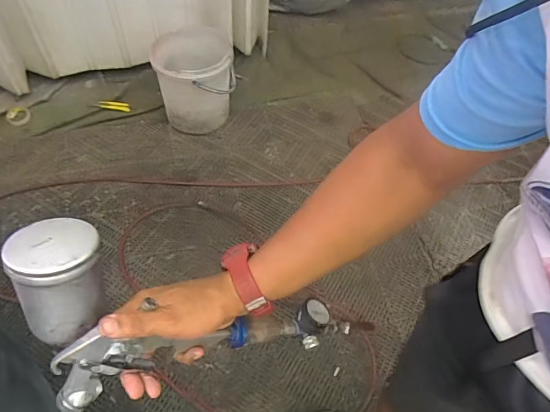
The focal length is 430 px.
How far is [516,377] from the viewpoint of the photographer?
20.64 inches

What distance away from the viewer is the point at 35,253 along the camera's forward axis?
1.221 ft

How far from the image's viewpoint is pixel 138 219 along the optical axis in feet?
5.04

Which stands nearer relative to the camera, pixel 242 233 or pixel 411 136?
pixel 411 136

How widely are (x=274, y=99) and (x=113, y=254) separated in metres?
0.96

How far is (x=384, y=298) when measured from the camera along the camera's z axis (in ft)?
4.74

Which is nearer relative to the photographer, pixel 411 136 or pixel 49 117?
pixel 411 136

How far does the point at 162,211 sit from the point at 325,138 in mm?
735

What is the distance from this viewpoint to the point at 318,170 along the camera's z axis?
1.71m

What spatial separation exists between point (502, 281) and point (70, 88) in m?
1.82

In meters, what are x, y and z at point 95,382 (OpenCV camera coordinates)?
(-0.178, 0.174, 0.425)

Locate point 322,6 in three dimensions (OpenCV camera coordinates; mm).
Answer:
(243, -1025, 2208)

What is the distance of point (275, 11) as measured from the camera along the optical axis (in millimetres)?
2200

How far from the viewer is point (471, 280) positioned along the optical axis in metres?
0.57

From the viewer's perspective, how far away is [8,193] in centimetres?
154.3

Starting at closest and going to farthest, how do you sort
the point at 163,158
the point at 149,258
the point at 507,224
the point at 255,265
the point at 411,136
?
the point at 411,136 → the point at 255,265 → the point at 507,224 → the point at 149,258 → the point at 163,158

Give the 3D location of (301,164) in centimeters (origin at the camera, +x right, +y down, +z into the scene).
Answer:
(10.6, -16.9, 172.7)

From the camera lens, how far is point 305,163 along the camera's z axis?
172.9 centimetres

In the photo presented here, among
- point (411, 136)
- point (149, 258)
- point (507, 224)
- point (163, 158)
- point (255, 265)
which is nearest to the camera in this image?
point (411, 136)

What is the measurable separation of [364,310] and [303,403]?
14.01 inches

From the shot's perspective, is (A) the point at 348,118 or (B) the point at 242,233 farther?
(A) the point at 348,118

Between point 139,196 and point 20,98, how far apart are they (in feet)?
2.36

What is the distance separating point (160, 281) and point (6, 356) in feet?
2.28
